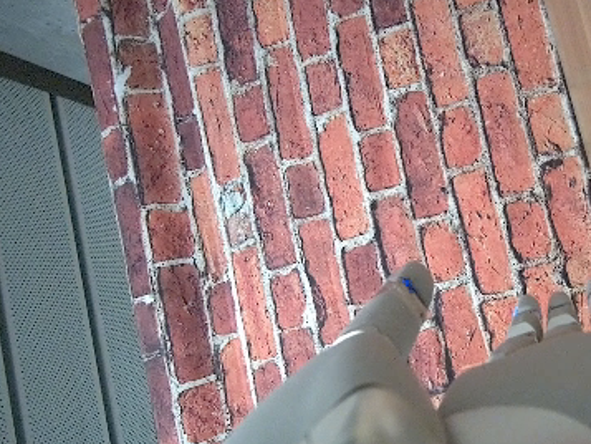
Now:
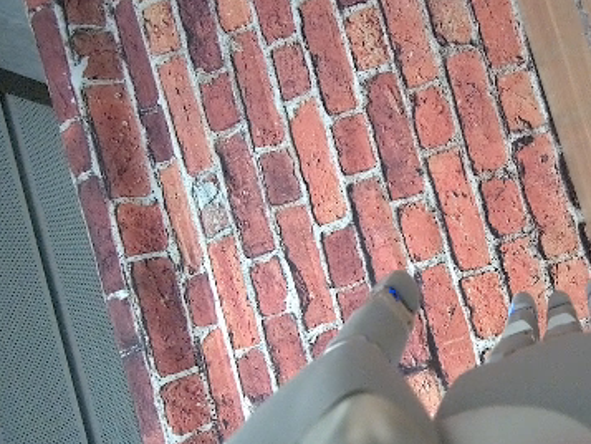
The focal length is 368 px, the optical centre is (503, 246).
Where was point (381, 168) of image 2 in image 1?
[406, 185]
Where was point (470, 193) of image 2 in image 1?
[495, 214]
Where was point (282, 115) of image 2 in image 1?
[311, 129]
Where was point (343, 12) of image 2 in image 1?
[379, 33]
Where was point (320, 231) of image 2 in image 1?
[341, 246]
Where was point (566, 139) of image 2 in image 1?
out of view
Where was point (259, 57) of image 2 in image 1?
[292, 72]
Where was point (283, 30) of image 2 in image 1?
[319, 48]
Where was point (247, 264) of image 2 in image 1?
[268, 275]
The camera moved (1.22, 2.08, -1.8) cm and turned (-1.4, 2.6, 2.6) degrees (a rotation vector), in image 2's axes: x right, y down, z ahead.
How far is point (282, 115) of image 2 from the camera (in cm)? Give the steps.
Match in image 1: (311, 129)
Lens distortion: small, but non-square pixels can throw off triangulation
Estimated depth ≈ 61.3 cm
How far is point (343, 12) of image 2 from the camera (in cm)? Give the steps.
Match in image 1: (379, 33)
Lens distortion: small, but non-square pixels can throw off triangulation
Estimated depth ≈ 60.4 cm
